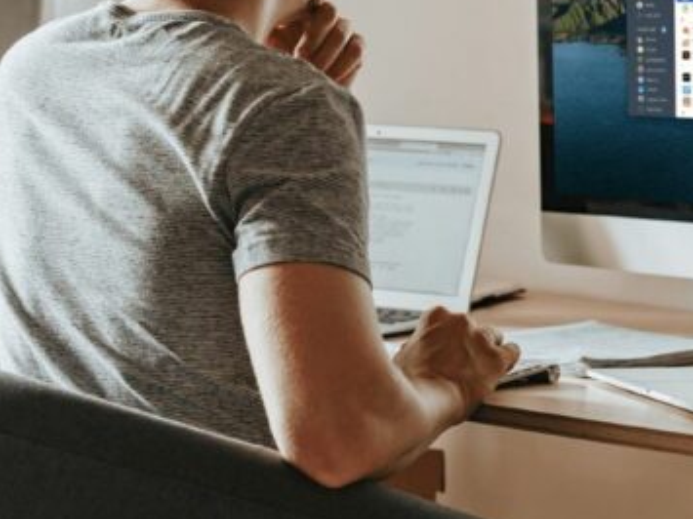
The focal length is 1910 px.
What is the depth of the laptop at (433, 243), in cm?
210.7
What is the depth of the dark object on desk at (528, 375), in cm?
169.3
